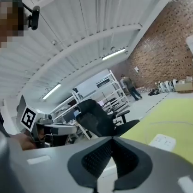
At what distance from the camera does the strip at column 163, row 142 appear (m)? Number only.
0.15

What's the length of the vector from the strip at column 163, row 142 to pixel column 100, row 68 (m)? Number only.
3.97

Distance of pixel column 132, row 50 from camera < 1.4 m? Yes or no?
No.

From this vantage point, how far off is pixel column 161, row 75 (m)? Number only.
1.98

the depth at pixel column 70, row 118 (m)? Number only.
3.02

